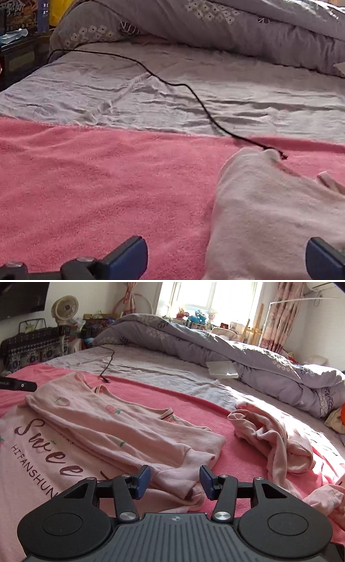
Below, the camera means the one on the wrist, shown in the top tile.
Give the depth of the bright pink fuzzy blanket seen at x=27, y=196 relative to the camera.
Close to 25.3 cm.
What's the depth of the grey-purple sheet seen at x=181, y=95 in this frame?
I'd estimate 52.4 cm.
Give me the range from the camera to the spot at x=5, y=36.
That's 148.4 cm.
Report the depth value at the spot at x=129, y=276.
That's 12.3 cm.
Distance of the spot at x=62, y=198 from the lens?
The depth is 25.5 cm.
